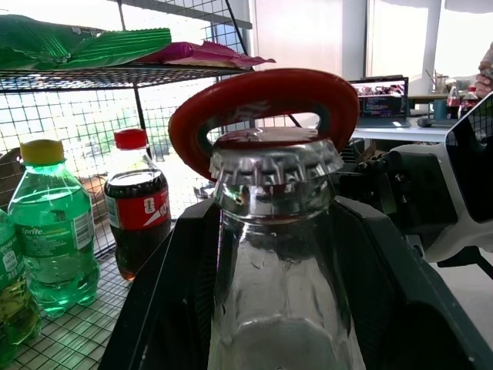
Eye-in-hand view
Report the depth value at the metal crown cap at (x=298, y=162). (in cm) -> 7.4 cm
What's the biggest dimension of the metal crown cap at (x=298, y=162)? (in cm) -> 3.6 cm
